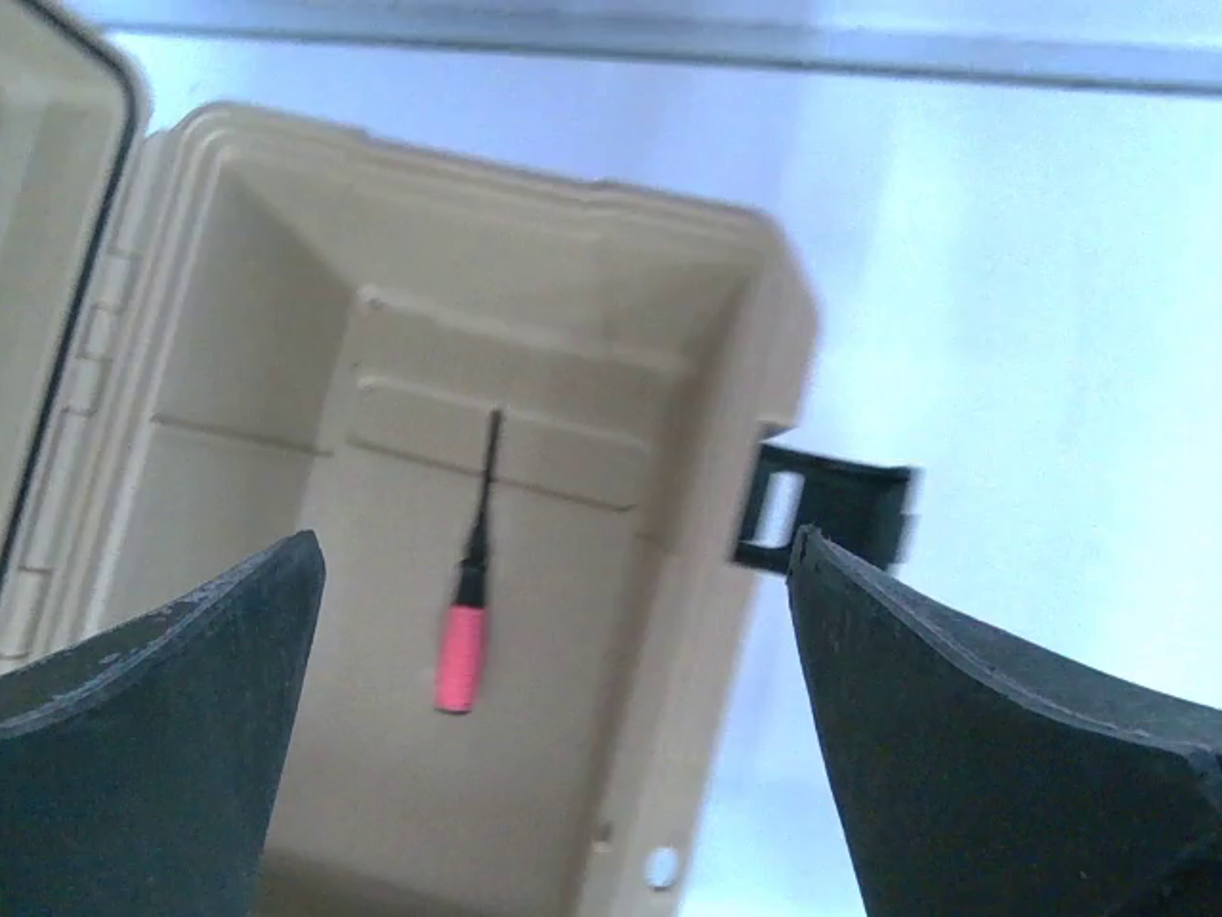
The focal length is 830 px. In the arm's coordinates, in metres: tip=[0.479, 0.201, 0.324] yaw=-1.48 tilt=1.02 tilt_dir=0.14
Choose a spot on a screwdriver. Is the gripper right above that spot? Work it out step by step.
Screwdriver: at (463, 650)
Where the gripper would land: (604, 558)
Error right in the image ≈ -0.074 m
Error up in the image ≈ -0.048 m
Image right, in the arm's axes = (cos(yaw), sin(yaw)) = (cos(-1.48), sin(-1.48)) = (0.091, -0.996)
Image up, in the arm's axes = (-sin(yaw), cos(yaw)) = (0.996, 0.091)
Move = error right · image right + error up · image up = -0.074 · (0.091, -0.996) + (-0.048) · (0.996, 0.091) = (-0.055, 0.069) m
Goal = tip + move = (0.479, 0.201) + (-0.055, 0.069) = (0.424, 0.270) m
Length of the move = √((-0.055)² + 0.069²) = 0.088 m
Lined up (within 0.02 m)? 0.088 ≥ 0.02, so no
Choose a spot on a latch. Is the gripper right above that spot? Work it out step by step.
Latch: at (850, 495)
Where the gripper would land: (604, 558)
Error right in the image ≈ 0.095 m
Error up in the image ≈ 0.021 m
Image right, in the arm's axes = (cos(yaw), sin(yaw)) = (cos(-1.48), sin(-1.48)) = (0.091, -0.996)
Image up, in the arm's axes = (-sin(yaw), cos(yaw)) = (0.996, 0.091)
Move = error right · image right + error up · image up = 0.095 · (0.091, -0.996) + 0.021 · (0.996, 0.091) = (0.030, -0.093) m
Goal = tip + move = (0.479, 0.201) + (0.030, -0.093) = (0.509, 0.108) m
Length of the move = √(0.030² + (-0.093)²) = 0.098 m
Lined up (within 0.02 m)? 0.098 ≥ 0.02, so no
